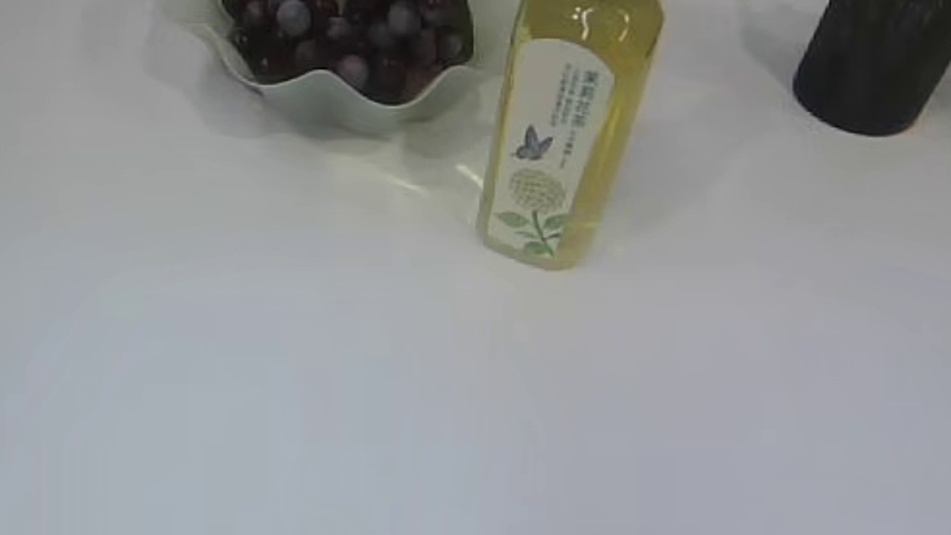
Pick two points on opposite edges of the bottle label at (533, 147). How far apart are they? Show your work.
Real size ≈ 3.8 cm
Edges: (502, 141), (587, 158)
Size in the image = √((587 − 502)² + (158 − 141)²) = 87 px
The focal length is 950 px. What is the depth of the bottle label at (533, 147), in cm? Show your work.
Depth = focal length × real size ÷ size in the image = 950 × 3.8 ÷ 87 = 41.5 cm
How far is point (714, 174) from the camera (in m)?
0.510
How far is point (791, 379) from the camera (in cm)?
43.1
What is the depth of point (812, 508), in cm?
39.2
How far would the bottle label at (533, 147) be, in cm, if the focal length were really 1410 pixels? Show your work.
Depth = focal length × real size ÷ size in the image = 1410 × 3.8 ÷ 87 = 61.6 cm
